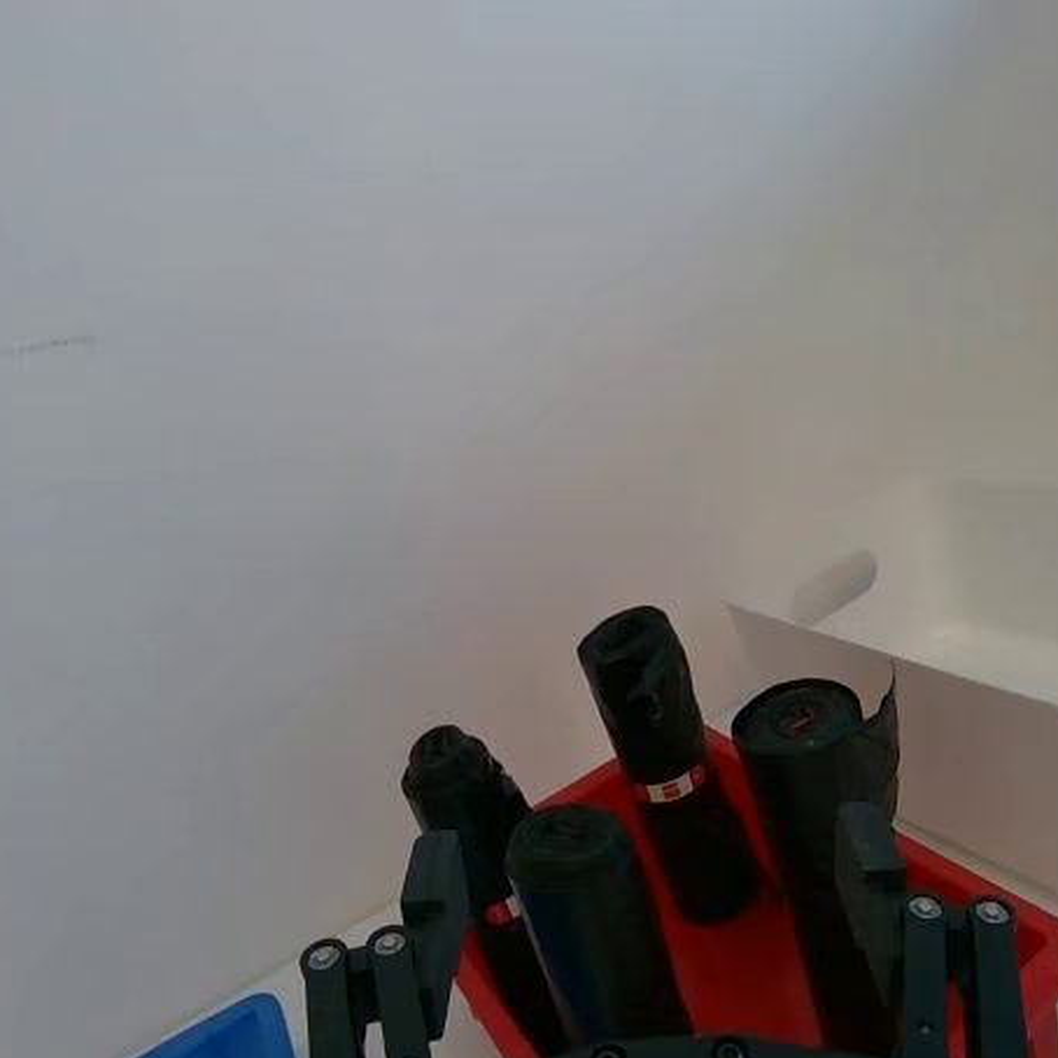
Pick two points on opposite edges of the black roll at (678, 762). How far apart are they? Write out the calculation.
Real span ≈ 3.7 cm
Edge pixels: (633, 780), (709, 751)
Apparent span = sqrt((709 - 633)^2 + (780 - 751)^2) = 81 px
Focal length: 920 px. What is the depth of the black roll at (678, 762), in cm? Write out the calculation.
Distance = focal length * real span / apparent span = 920 * 3.7 / 81 = 42.0 cm
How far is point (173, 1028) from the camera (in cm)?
49.1
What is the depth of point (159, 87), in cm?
41.7
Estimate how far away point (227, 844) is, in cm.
48.8
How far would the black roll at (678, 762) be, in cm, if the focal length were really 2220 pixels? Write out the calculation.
Distance = focal length * real span / apparent span = 2220 * 3.7 / 81 = 101.4 cm
